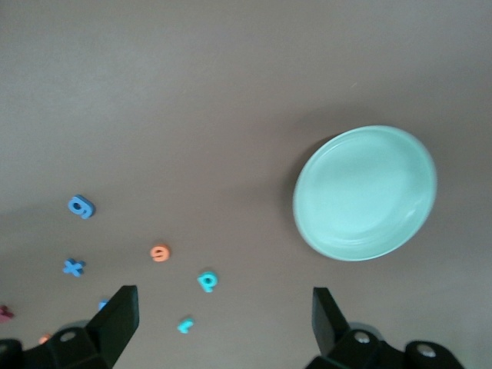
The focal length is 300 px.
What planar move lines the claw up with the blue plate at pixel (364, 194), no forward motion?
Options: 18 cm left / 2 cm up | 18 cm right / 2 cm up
18 cm right / 2 cm up
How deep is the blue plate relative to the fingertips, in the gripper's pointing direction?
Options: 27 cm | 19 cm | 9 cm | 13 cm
27 cm
